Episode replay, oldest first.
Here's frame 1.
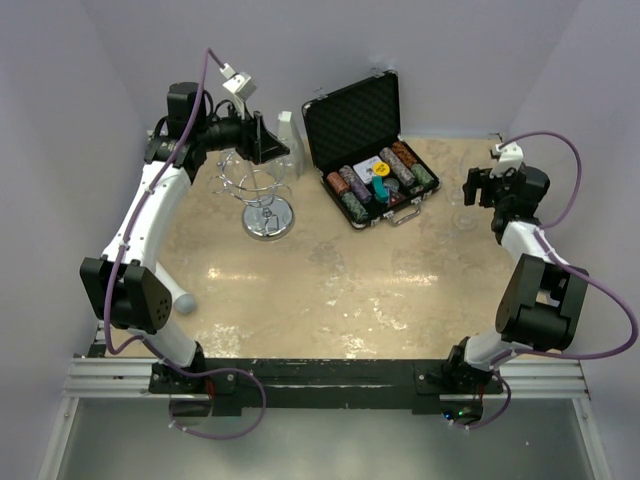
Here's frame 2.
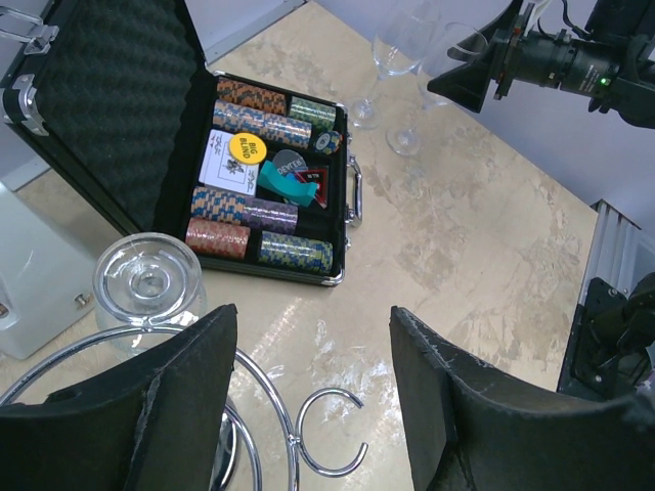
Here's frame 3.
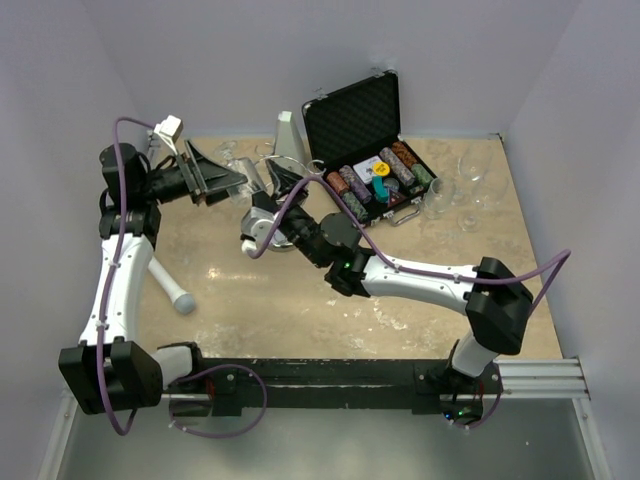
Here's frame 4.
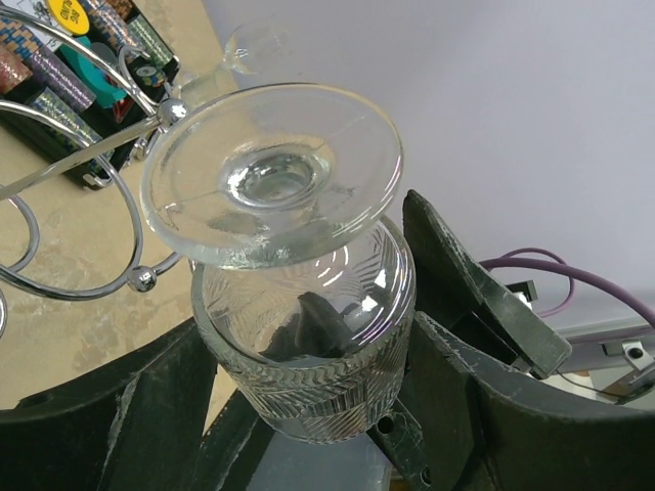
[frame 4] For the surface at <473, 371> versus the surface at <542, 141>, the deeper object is the surface at <542, 141>.
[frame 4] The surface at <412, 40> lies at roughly 761 millimetres from the camera.
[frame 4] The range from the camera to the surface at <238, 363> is 110 millimetres.
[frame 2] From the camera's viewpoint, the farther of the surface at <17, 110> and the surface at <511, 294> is the surface at <511, 294>.
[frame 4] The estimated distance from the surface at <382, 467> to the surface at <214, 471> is 640 millimetres.
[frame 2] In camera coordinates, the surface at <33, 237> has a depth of 291 millimetres.
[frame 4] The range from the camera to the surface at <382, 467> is 1035 millimetres.
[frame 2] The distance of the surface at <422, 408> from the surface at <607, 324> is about 639 millimetres.
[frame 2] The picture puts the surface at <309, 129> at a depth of 560 millimetres.
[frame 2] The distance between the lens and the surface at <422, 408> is 99 millimetres.
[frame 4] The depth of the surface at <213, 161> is 94 millimetres.
